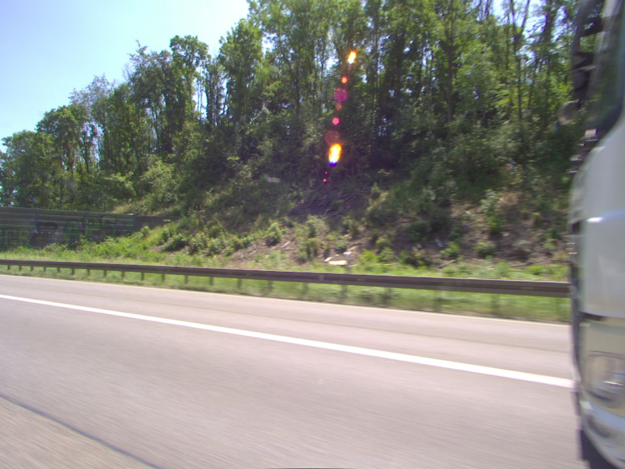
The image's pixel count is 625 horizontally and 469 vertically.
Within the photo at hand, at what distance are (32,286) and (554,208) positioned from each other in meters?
25.5

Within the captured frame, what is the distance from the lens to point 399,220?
2585cm

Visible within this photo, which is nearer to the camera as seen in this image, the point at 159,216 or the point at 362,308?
the point at 362,308

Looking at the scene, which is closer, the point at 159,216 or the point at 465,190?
the point at 465,190

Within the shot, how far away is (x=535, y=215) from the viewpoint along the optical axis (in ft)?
67.6

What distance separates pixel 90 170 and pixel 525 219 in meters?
78.3

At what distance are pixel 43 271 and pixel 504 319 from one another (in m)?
21.0

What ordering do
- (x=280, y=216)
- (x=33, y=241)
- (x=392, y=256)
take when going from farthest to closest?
(x=33, y=241) > (x=280, y=216) > (x=392, y=256)

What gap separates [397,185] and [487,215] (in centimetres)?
938

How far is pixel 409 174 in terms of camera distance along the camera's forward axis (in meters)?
33.7

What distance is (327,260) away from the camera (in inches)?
865

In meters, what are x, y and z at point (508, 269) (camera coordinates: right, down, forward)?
(8.22, 1.40, 16.14)

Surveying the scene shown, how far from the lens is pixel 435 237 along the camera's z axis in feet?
73.1

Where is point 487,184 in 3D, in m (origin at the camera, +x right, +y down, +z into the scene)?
(12.48, -3.45, 27.57)

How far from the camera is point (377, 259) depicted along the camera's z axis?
20.9 m

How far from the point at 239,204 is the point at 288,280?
27.4 meters

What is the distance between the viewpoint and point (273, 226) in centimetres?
2743

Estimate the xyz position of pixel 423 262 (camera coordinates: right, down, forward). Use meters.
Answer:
(5.49, 1.32, 19.04)

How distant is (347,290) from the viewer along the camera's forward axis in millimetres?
11494

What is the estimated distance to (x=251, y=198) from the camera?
39029 millimetres

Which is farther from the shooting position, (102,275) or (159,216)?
(159,216)

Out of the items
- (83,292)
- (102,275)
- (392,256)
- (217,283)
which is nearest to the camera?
(83,292)

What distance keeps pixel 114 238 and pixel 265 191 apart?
1487cm
